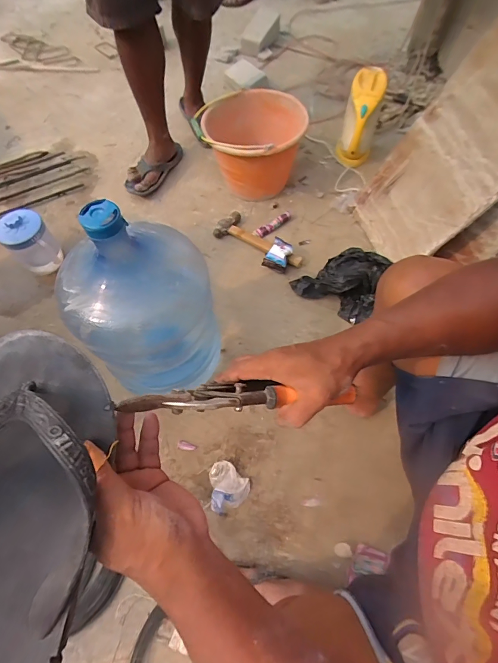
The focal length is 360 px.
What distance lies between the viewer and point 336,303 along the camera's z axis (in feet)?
3.318

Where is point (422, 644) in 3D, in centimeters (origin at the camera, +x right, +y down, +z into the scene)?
(15.0, 27.1, 31.0)

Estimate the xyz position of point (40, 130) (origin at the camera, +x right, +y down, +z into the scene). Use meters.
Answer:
(-0.872, -0.845, 1.503)

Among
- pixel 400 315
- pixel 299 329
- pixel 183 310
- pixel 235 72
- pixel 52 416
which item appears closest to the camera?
pixel 52 416

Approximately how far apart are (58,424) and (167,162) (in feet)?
4.129

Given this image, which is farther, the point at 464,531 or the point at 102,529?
the point at 464,531

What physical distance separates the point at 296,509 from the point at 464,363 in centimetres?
52.5

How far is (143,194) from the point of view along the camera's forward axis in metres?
1.215

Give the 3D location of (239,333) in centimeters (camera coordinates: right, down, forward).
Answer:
(-2.7, 0.6, 97.7)

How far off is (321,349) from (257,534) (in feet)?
1.917

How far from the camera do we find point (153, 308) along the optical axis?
60.5 cm

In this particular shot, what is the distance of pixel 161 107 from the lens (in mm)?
1178

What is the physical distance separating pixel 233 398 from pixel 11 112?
1925 mm

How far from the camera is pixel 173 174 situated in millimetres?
1292

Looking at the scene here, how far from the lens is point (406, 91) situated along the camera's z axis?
1.447 metres

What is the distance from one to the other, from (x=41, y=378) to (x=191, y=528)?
15.2 centimetres

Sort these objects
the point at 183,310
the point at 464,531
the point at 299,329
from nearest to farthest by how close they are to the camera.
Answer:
the point at 464,531
the point at 183,310
the point at 299,329

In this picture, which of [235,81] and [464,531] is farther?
[235,81]

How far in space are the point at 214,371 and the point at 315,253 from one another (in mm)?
472

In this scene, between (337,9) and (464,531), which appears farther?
(337,9)

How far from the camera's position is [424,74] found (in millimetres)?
1373

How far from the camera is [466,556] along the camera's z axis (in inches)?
11.30

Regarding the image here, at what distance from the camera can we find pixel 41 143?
4.743 ft
